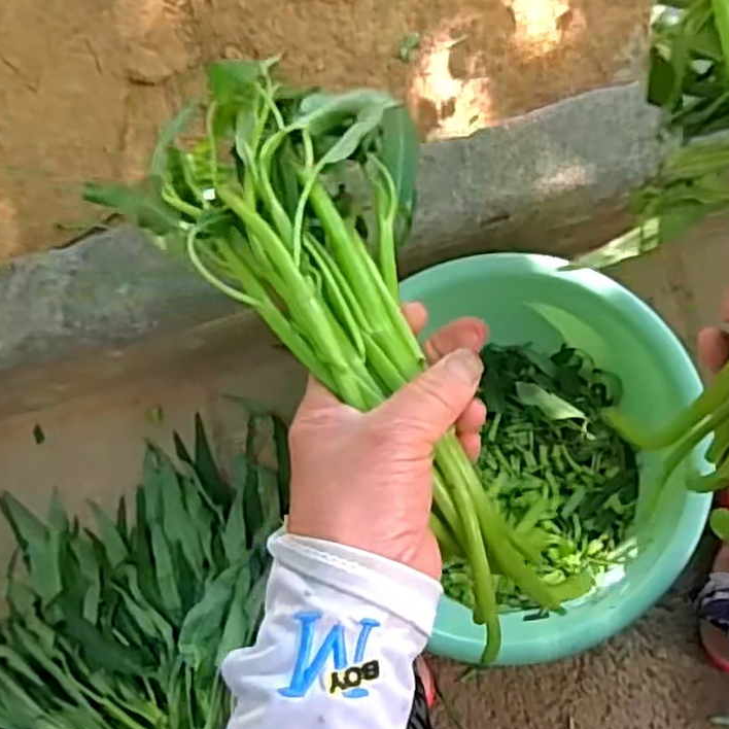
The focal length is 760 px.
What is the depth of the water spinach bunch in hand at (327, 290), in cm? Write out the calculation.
Edge pixels: (176, 117), (584, 591)
Real size ~ 28.9 cm
Size in pixels = sqrt((584 - 176)**2 + (591 - 117)**2) = 625 px
Depth = focal length * real size / size in pixels = 760 * 28.9 / 625 = 35.1 cm
